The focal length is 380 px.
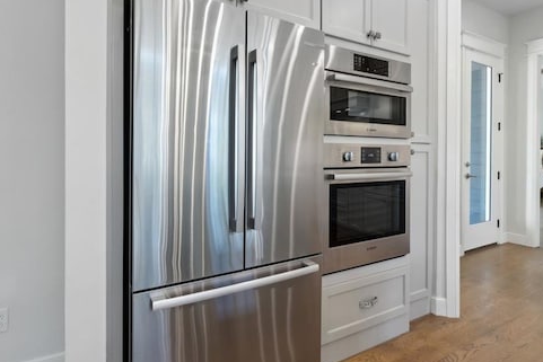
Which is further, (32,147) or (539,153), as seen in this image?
(539,153)

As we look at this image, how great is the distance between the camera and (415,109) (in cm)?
261

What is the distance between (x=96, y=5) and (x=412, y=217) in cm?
226

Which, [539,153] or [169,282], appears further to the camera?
[539,153]

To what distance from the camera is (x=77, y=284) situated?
1.32 meters

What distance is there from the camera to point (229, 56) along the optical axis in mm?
1539

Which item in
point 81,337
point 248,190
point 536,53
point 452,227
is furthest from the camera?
point 536,53

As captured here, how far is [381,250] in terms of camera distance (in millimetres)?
2325

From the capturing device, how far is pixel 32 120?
1.84 metres

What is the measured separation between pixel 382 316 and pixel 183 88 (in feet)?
5.96

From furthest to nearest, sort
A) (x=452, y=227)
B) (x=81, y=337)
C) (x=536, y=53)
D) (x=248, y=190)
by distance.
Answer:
(x=536, y=53) → (x=452, y=227) → (x=248, y=190) → (x=81, y=337)

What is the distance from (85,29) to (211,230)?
2.86ft

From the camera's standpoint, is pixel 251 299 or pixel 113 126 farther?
pixel 251 299

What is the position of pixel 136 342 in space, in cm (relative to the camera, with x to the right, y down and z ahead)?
(-50, 59, 140)

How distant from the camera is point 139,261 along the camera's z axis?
1.39 m

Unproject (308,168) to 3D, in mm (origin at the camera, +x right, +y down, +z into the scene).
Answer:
(180, -63, 1853)

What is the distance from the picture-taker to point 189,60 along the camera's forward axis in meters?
1.43

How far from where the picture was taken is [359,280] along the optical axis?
2.23 m

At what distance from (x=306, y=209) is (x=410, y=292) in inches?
51.6

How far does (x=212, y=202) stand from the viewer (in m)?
1.54

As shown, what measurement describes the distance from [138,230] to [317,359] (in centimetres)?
115

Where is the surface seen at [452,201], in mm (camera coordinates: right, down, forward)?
(1293, 141, 2776)

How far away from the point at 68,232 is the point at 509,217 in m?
5.35
